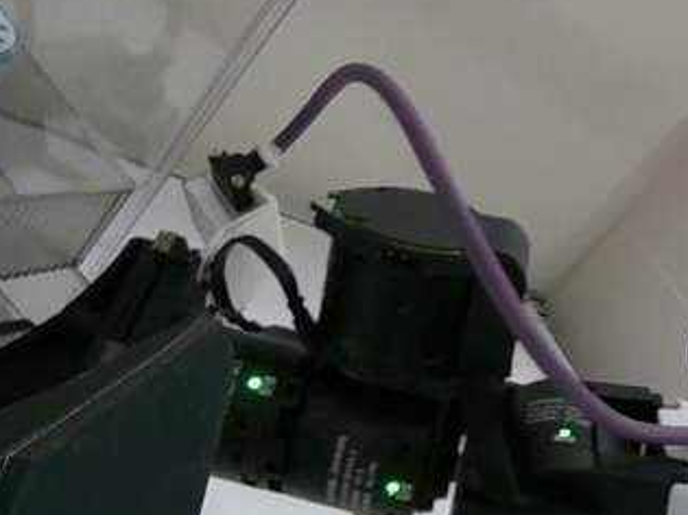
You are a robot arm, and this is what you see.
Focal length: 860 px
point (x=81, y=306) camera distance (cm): 34.3
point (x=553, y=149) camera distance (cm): 92.0
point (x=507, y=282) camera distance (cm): 27.0
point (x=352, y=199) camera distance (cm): 29.5
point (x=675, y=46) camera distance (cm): 86.9
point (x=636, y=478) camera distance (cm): 27.4
